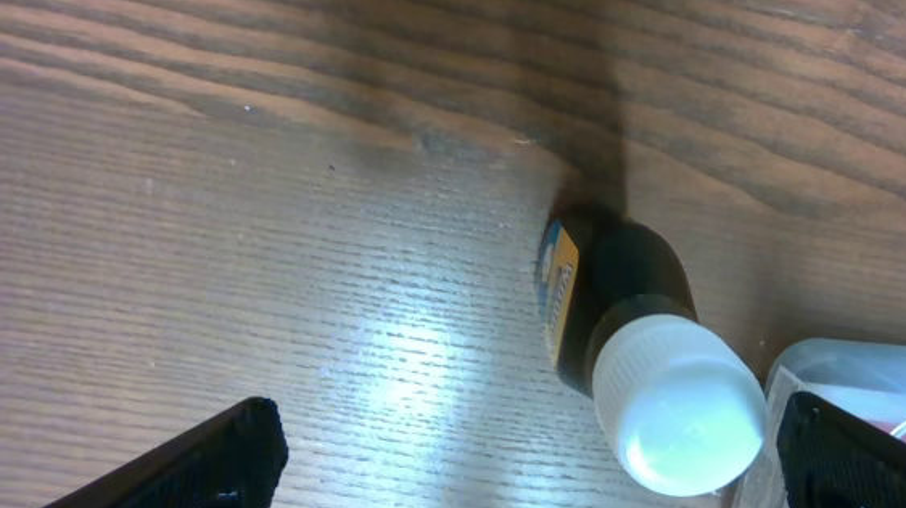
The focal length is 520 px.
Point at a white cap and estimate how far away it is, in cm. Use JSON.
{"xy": [678, 391], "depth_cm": 9.3}
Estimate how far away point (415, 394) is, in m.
0.21
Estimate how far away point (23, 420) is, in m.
0.20
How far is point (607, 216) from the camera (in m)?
0.20
